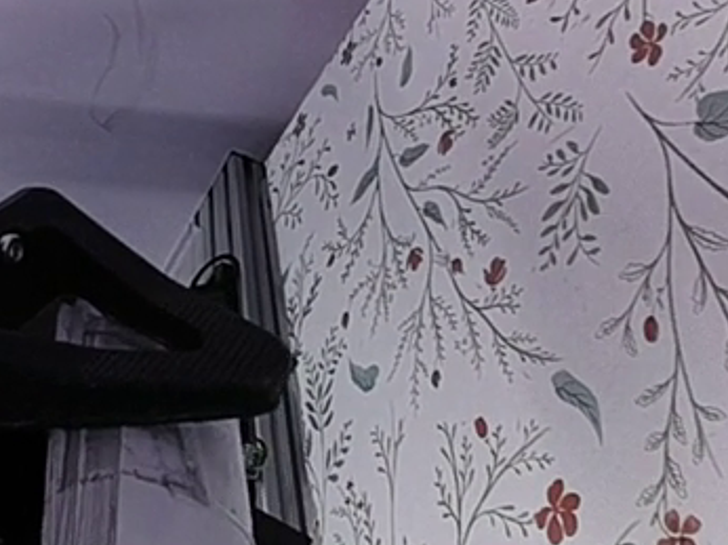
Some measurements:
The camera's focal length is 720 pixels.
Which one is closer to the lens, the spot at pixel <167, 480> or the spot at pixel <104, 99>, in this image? the spot at pixel <167, 480>
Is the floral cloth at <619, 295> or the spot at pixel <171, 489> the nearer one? the spot at pixel <171, 489>
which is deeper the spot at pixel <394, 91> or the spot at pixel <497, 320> the spot at pixel <394, 91>
